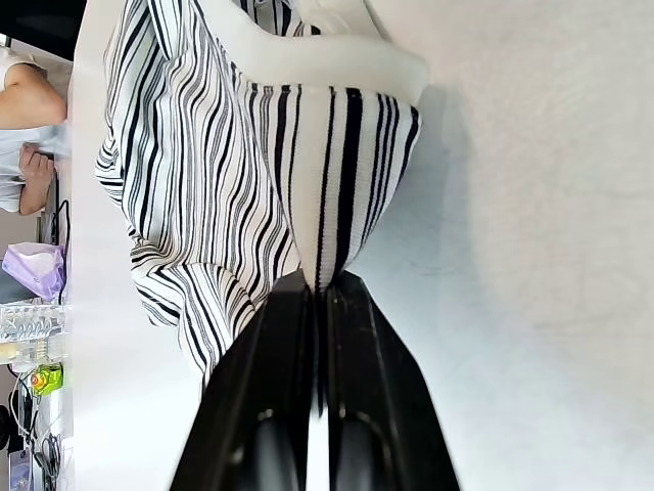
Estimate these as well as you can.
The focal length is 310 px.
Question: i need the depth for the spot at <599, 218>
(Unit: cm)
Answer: It's about 7.6cm away.

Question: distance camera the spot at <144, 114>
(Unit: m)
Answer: The camera is 0.248m from the spot at <144, 114>.

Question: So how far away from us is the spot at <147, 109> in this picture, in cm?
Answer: About 24.8cm.

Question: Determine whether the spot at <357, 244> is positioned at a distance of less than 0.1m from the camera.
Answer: Yes

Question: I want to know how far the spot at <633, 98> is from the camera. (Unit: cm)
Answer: It's roughly 7.3cm from the lens.

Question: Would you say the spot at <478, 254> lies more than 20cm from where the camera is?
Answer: No

